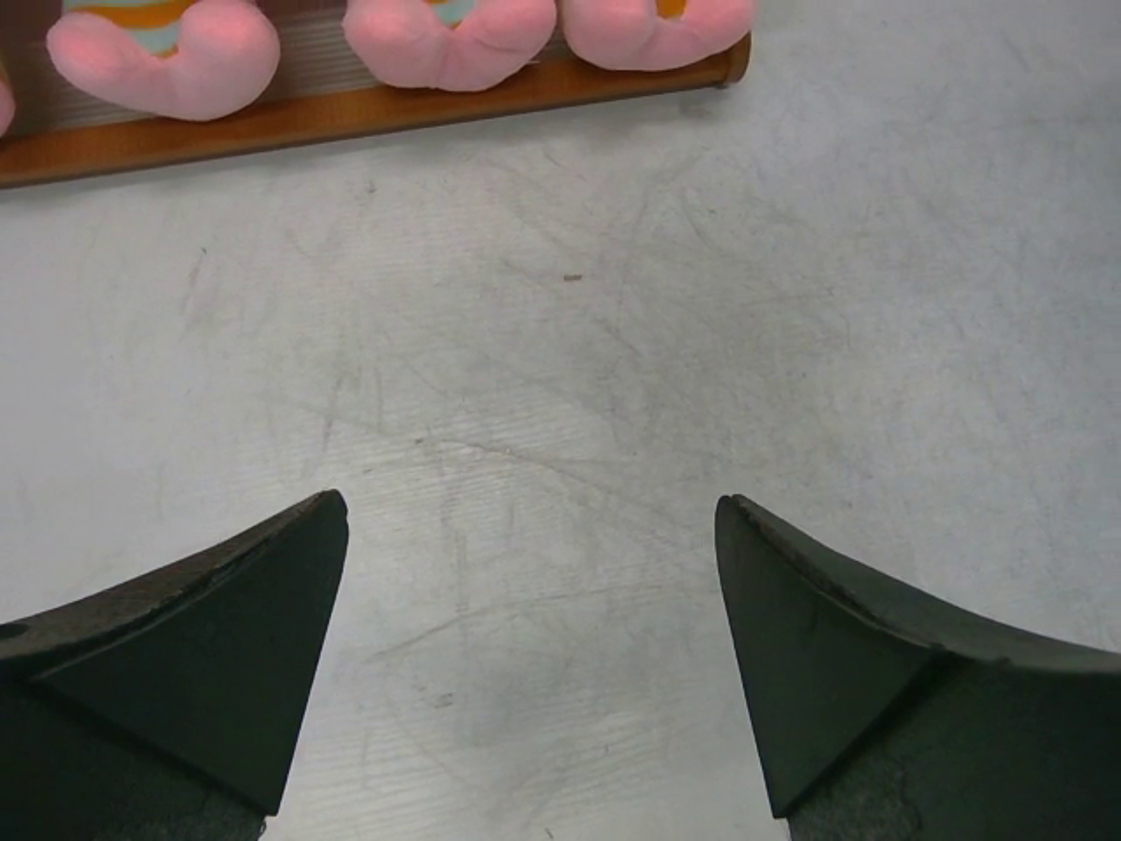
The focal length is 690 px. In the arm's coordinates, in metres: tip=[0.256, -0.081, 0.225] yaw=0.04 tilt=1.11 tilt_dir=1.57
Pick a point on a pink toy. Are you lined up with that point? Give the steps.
Pink toy: at (613, 34)
Going straight down, the gripper lands at: (519, 549)
Gap right in the image ~ 0.037 m
Gap up in the image ~ 0.236 m
Image right, in the arm's axes = (cos(yaw), sin(yaw)) = (cos(0.04), sin(0.04)) = (0.999, 0.040)
Image up, in the arm's axes = (-sin(yaw), cos(yaw)) = (-0.040, 0.999)
Move = gap right * image right + gap up * image up = 0.037 * (0.999, 0.040) + 0.236 * (-0.040, 0.999) = (0.028, 0.237) m
Target = tip + move = (0.256, -0.081) + (0.028, 0.237) = (0.284, 0.156) m
Distance to move = sqrt(0.028**2 + 0.237**2) = 0.239 m
Lined up (within 0.02 m)? 0.239 >= 0.02, so no
